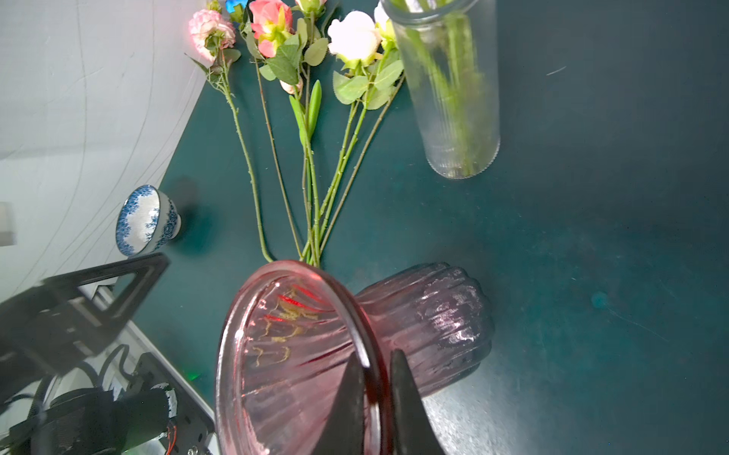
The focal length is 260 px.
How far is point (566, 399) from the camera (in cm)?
23.7
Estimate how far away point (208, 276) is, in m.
0.45
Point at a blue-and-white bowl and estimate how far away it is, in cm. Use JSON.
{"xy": [148, 223], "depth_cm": 47.7}
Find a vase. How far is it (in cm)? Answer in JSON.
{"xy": [444, 30], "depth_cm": 17.0}
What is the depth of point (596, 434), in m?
0.23
